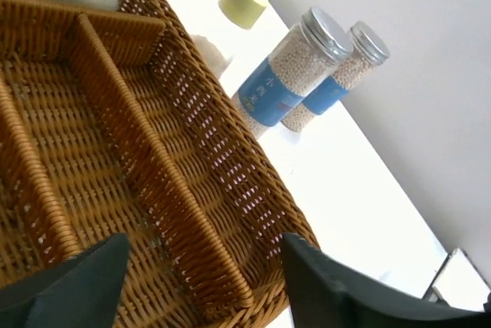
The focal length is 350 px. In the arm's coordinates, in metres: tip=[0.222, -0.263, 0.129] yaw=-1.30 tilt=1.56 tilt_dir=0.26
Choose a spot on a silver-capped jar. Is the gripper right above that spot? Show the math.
Silver-capped jar: at (315, 46)
Where the gripper would land: (111, 317)
Offset right in the image ≈ 0.099 m
Offset up in the image ≈ 0.225 m
Image right, in the arm's axes = (cos(yaw), sin(yaw)) = (cos(-1.30), sin(-1.30)) = (0.267, -0.964)
Image up, in the arm's axes = (-sin(yaw), cos(yaw)) = (0.964, 0.267)
Move = offset right * image right + offset up * image up = 0.099 * (0.267, -0.964) + 0.225 * (0.964, 0.267) = (0.243, -0.035) m
Goal = tip + move = (0.222, -0.263) + (0.243, -0.035) = (0.465, -0.298) m
Length of the move = sqrt(0.243^2 + (-0.035)^2) = 0.246 m
Lined up (within 0.02 m)? 0.246 >= 0.02, so no
